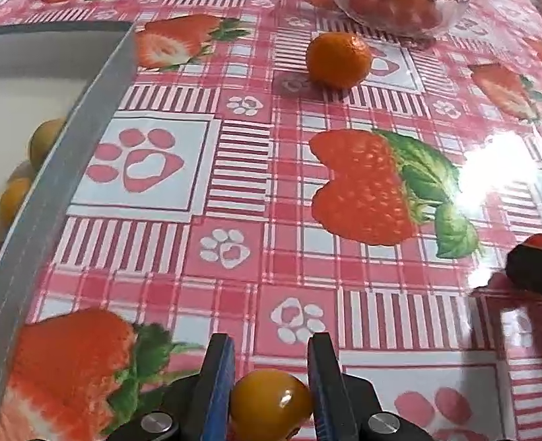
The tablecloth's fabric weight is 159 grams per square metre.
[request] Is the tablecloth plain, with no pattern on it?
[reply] No, it is patterned.
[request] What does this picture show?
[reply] A black gripper reaches toward a small round yellow-orange item on a red and white tablecloth printed with strawberries and paw prints, with another orange item farther away and part of a pale container at the left.
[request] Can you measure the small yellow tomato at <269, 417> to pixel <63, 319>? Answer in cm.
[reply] 8.7
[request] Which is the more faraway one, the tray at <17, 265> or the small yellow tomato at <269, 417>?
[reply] tray
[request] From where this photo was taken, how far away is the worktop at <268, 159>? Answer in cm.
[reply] 19.4
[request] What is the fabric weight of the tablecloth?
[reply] 159 grams per square metre
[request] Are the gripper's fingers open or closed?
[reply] Open
